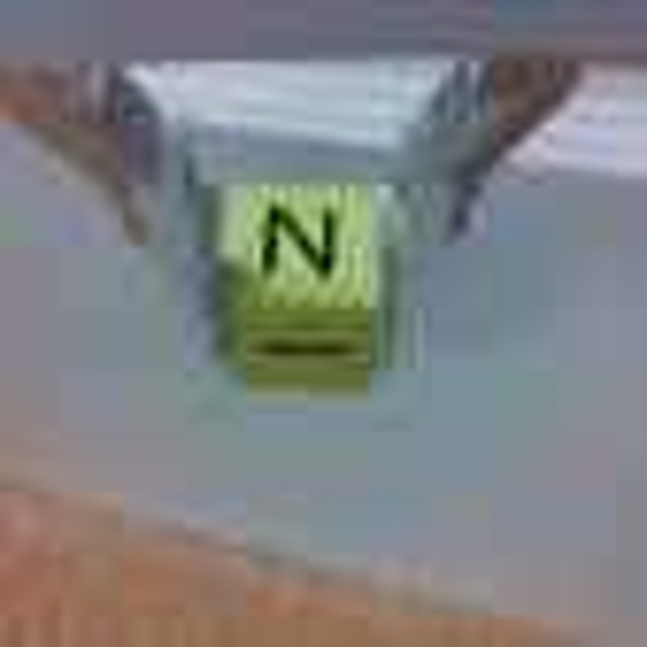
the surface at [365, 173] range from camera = 0.270 metres
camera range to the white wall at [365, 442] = 0.351 metres
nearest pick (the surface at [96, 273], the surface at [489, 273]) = The surface at [489, 273]
